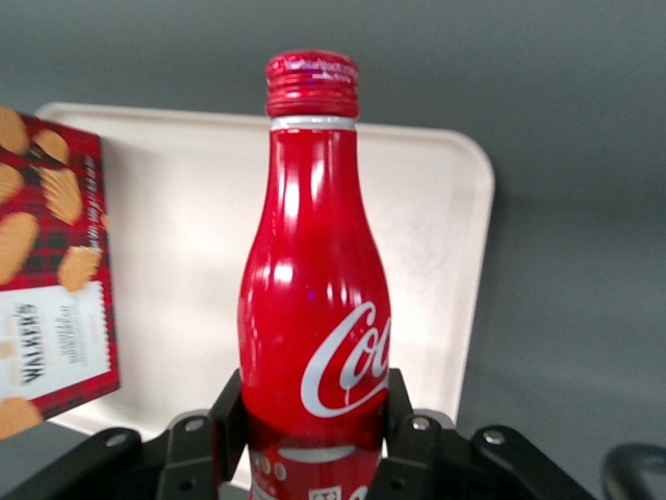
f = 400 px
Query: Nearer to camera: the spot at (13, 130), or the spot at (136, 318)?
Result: The spot at (13, 130)
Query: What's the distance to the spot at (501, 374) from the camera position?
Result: ~25.7 centimeters
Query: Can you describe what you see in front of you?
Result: A red Coca-Cola bottle with a red cap stands between my black gripper fingers. Behind it is a cream-coloured tray on a grey surface, and on the left is part of a red box with pictures of biscuits on it.
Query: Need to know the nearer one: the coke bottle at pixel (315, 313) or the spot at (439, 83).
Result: The coke bottle at pixel (315, 313)
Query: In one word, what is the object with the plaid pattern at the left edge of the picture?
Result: Box
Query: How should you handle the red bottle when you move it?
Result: Hold it firmly around the body and keep it upright.
